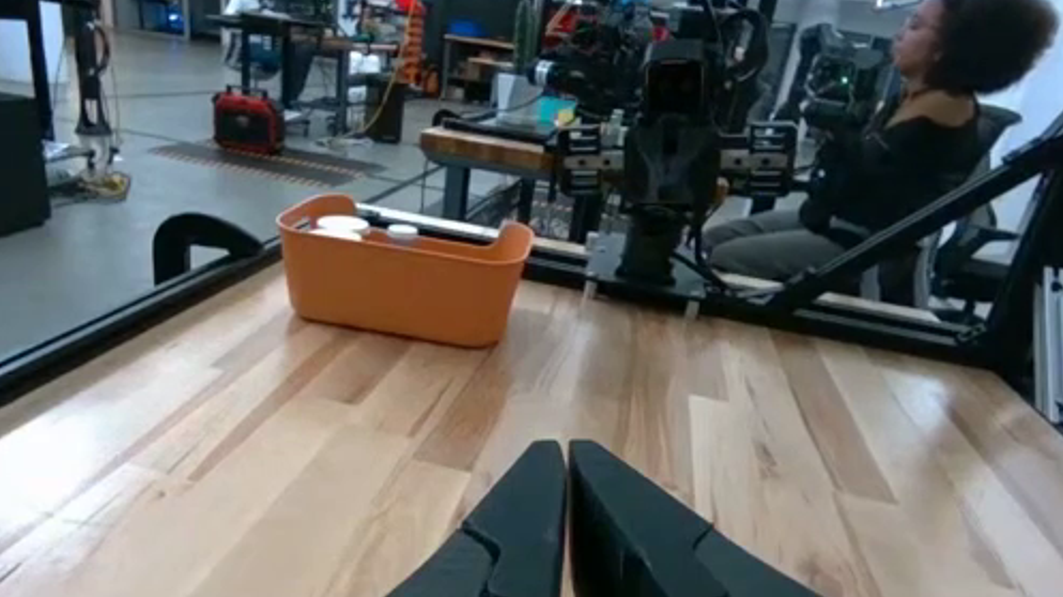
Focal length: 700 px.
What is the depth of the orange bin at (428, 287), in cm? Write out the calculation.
Physical span ≈ 18.0 cm
Edges: (284, 252), (514, 288)
Span in pixels = √((514 - 284)² + (288 - 252)²) = 233 px
Depth = focal length · physical span / span in pixels = 700 · 18.0 / 233 = 54.1 cm
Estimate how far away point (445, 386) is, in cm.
49.7
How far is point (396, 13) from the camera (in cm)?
505.3
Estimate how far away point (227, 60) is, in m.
5.158
